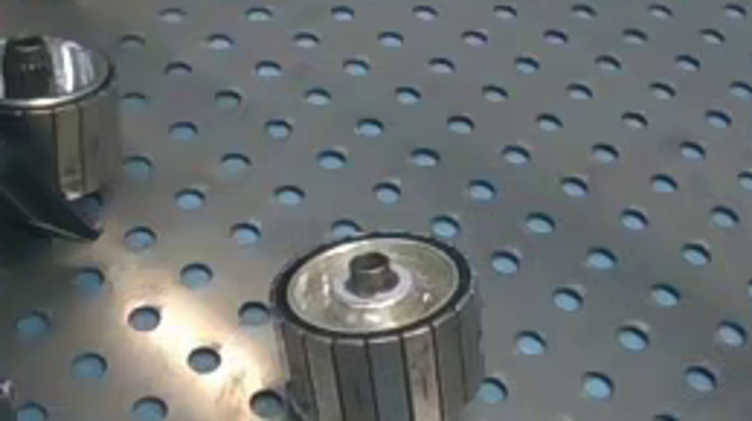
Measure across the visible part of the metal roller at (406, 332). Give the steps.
Real span ≈ 3.4 cm
Opposite edges: (287, 354), (478, 319)
Apparent span = √((478 − 287)² + (354 − 319)²) = 194 px
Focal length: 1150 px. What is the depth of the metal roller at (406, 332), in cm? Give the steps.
Distance from the camera = focal length × real span ÷ apparent span = 1150 × 3.4 ÷ 194 = 20.2 cm
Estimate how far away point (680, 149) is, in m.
0.285
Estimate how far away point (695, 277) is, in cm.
25.5
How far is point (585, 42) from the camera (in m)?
0.306
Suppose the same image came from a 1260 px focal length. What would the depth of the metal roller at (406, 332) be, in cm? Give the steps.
Distance from the camera = focal length × real span ÷ apparent span = 1260 × 3.4 ÷ 194 = 22.1 cm
